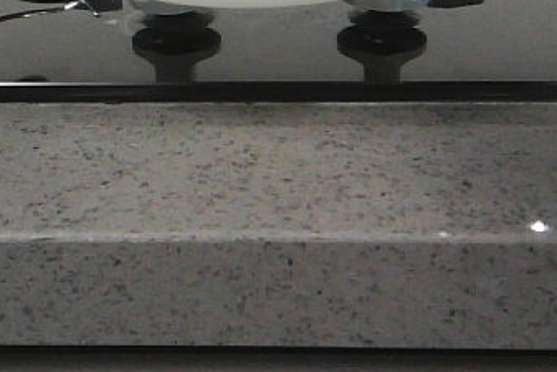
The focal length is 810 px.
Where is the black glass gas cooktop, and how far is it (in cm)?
(516, 48), 48.6 cm
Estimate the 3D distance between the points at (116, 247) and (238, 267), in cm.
3.6
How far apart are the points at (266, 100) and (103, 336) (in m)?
0.11
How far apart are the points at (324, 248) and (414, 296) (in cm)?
3.1
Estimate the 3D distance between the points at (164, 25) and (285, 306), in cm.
16.1
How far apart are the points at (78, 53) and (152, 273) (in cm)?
64.6
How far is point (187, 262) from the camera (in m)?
0.23
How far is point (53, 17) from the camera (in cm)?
84.6
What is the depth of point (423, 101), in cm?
30.7
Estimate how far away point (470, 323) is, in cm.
24.1
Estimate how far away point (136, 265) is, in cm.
23.4
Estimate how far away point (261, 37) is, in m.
0.85
